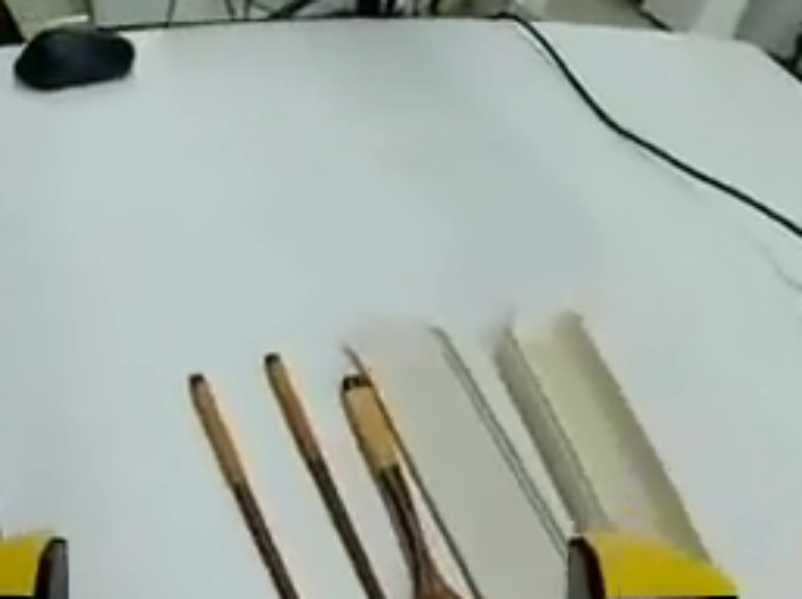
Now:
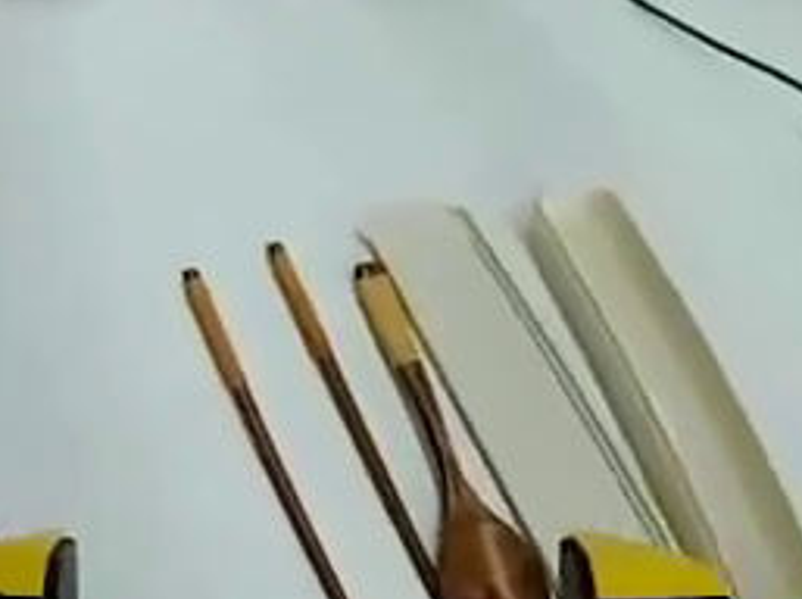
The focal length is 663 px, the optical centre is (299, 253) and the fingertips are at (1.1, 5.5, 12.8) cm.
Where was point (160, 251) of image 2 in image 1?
[167, 356]
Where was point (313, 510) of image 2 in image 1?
[303, 592]
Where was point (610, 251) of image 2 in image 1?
[572, 369]
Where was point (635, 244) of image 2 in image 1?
[595, 364]
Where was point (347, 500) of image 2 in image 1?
[333, 585]
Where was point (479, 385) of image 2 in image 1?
[450, 488]
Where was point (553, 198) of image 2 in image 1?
[523, 320]
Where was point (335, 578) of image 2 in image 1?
out of view
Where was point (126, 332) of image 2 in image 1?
[138, 428]
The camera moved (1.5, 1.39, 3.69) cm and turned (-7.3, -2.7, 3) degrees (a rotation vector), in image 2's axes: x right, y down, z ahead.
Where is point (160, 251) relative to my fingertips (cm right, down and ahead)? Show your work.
Match in image 1: (167, 356)
Lens distortion: small
Without the rotation = (167, 356) rotated by (7.3, 2.7, -3) degrees = (204, 276)
Shift in x = 204 − 160 = 44 px
Pixels from centre = 204 − 299 = -95 px
Depth = (focal length × move right − pixels from centre × move ahead) ÷ shift = (663 × 1.5 − (-95) × 3.69) ÷ 44 = (994.5 − (-350.55)) ÷ 44 = 1345.05 ÷ 44 = 30.6 cm
Right of the camera = (x − centre x) × depth ÷ focal length = (160 − 299) × 30.6 ÷ 663 = -6.4 cm
Down from the camera = (y − centre y) × depth ÷ focal length = (251 − 253) × 30.6 ÷ 663 = -0.1 cm
From the fingertips = (right, down, depth) − fingertips = (-6.4, -0.1, 30.6) − (1.1, 5.5, 12.8) = (-7.5, -5.6, 17.8) cm
Would closing now pinch that exact spot? no
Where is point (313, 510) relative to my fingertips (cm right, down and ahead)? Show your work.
Match in image 1: (303, 592)
Lens distortion: large, but it has little effect on this depth
Without the rotation = (303, 592) rotated by (7.3, 2.7, -3) degrees = (348, 491)
Shift in x = 348 − 313 = 35 px
Pixels from centre = 348 − 299 = 49 px
Depth = (focal length × move right − pixels from centre × move ahead) ÷ shift = (663 × 1.5 − 49 × 3.69) ÷ 35 = (994.5 − 180.81) ÷ 35 = 813.69 ÷ 35 = 23.2 cm
Right of the camera ≈ 0.5 cm
Down from the camera ≈ 9.5 cm
From the fingertips = (right, down, depth) − fingertips = (0.5, 9.5, 23.2) − (1.1, 5.5, 12.8) = (-0.6, 4.0, 10.4) cm
Would closing now pinch that exact spot? no
